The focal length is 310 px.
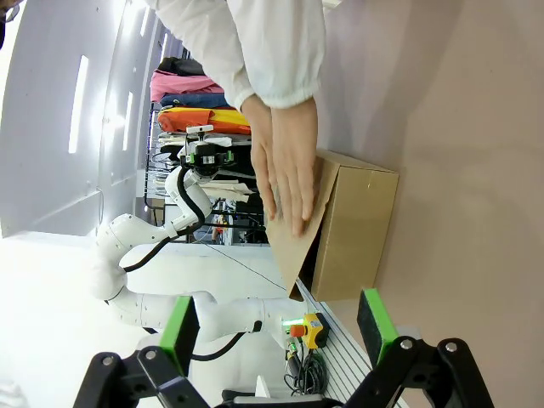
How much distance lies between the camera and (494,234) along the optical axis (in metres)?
0.22

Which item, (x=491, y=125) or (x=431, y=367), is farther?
(x=491, y=125)

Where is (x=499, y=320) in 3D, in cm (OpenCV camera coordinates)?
(19.1, 9.3, 19.8)

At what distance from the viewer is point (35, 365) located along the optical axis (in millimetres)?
1693

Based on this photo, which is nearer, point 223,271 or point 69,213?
point 223,271

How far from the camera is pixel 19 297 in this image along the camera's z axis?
1649mm

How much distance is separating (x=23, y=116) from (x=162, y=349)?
102.23 inches

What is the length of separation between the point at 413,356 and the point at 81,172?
12.691 ft

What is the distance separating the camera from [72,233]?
2.97m

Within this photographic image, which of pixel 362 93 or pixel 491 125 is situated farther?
pixel 362 93

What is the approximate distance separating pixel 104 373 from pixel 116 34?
4681 mm

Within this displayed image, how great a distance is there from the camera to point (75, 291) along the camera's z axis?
1.74 metres

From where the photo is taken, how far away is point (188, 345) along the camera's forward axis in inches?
4.48

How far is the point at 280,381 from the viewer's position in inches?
87.31

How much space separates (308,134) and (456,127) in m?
0.16

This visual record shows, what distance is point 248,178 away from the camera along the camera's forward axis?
2.05 metres

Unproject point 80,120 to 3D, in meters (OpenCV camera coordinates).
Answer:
(-2.189, -1.014, 2.907)

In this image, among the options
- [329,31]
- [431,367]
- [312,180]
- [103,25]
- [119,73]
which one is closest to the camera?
[431,367]

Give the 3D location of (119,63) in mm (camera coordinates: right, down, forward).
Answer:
(-2290, -2178, 3816)

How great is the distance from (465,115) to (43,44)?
2.84m

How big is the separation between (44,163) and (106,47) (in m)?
1.96

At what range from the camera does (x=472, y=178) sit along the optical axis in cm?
24.5

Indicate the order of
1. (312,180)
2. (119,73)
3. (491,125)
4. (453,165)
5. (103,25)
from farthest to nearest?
(119,73) → (103,25) → (312,180) → (453,165) → (491,125)
